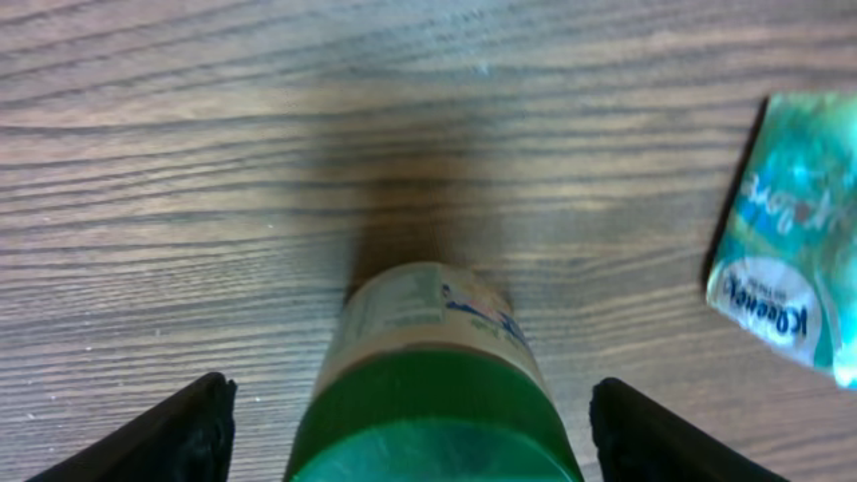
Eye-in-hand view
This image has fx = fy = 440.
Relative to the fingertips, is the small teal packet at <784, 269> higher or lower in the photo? Higher.
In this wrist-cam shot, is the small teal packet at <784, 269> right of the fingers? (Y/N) Y.
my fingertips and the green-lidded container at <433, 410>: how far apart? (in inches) 0.6 inches.
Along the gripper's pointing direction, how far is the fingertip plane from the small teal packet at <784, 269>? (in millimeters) 41 millimeters.
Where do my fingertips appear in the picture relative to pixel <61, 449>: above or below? Above.
